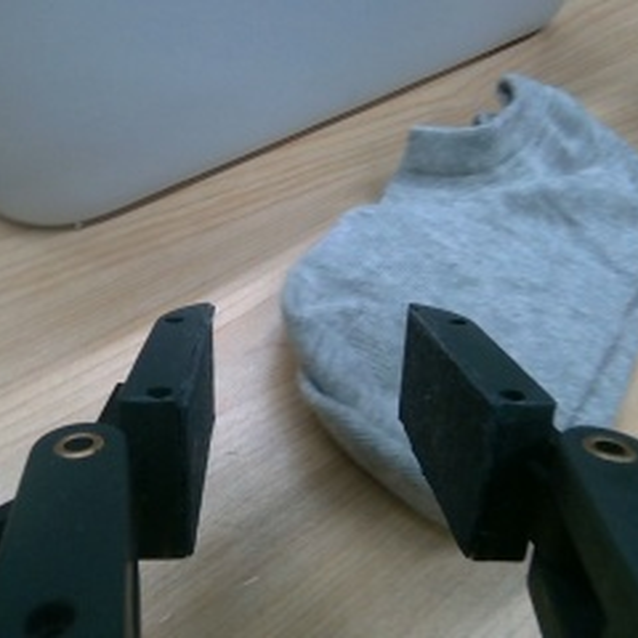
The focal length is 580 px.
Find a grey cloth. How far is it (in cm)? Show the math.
Location: (511, 235)
Edge pixels: (378, 202), (616, 411)
Apparent size = √((616 - 378)² + (411 - 202)²) = 317 px
Physical size ≈ 8.2 cm
Depth = focal length × physical size / apparent size = 580 × 8.2 / 317 = 15.0 cm
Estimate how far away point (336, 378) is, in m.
0.128
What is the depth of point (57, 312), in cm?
15.7
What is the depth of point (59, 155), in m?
0.152
